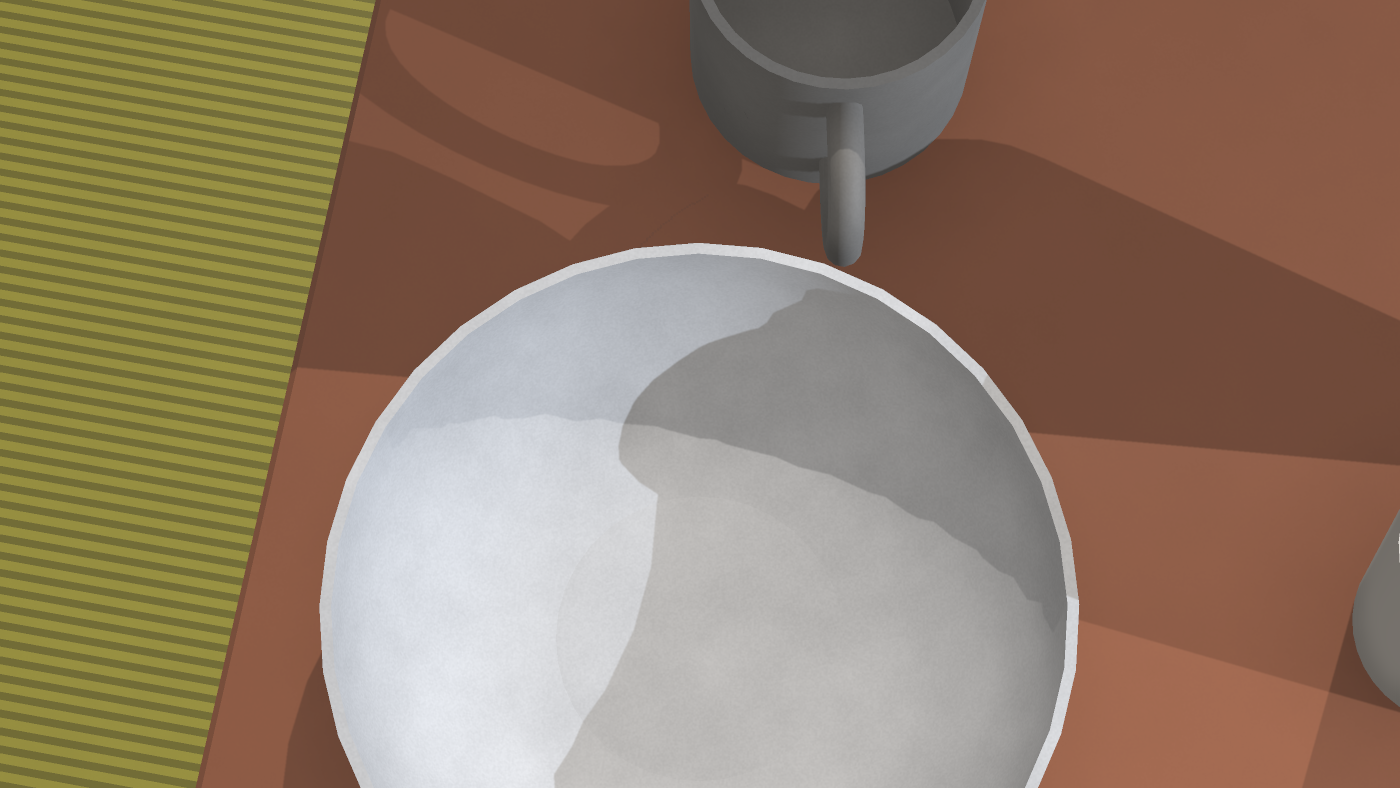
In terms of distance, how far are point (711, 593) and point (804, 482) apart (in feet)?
0.133

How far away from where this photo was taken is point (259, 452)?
1.589m

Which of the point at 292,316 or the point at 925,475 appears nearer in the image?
the point at 925,475

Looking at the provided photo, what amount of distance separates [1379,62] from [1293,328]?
86mm

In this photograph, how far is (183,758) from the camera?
1.544 m

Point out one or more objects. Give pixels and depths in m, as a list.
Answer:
- mug [832, 110]: 0.714 m

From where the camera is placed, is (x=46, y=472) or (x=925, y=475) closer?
(x=925, y=475)

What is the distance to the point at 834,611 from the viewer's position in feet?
2.434

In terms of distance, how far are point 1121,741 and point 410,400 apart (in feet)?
0.705

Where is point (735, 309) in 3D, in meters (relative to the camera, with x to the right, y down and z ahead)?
(0.010, -0.023, 0.735)

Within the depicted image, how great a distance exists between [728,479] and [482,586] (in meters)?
0.075

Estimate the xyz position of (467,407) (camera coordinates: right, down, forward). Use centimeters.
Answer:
(-6.3, 0.4, 72.9)

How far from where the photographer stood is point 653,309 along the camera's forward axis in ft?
2.412

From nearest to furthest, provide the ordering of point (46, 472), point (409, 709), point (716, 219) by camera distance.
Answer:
point (409, 709) → point (716, 219) → point (46, 472)

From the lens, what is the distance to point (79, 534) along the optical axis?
1.577 meters

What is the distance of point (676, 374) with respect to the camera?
0.746 m

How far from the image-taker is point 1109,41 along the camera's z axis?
0.788 m

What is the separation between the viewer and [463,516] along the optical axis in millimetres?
736
